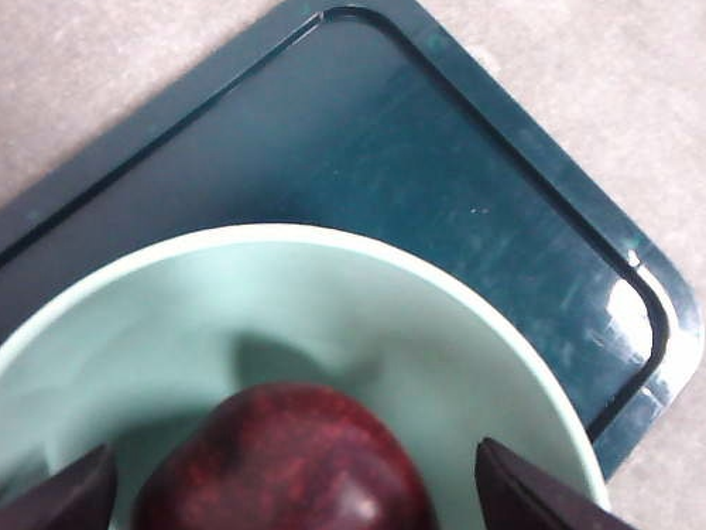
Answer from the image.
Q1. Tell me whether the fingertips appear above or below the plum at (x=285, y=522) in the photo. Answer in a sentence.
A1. In the photo, the fingertips are above the plum at (x=285, y=522).

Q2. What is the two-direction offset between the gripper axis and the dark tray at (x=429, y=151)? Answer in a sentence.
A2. It's 3.9 cm to the right and 4.7 cm up.

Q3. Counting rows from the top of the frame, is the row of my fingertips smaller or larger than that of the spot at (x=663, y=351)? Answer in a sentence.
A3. The row number is larger for the fingertips.

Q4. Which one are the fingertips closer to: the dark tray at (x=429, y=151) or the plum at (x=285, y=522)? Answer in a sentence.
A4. It's the plum that's closer.

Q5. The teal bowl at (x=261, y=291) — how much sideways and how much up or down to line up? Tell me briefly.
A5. 0.9 cm to the left and 2.4 cm up.

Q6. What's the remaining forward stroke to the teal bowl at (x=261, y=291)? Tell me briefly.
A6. Still 2.9 cm.

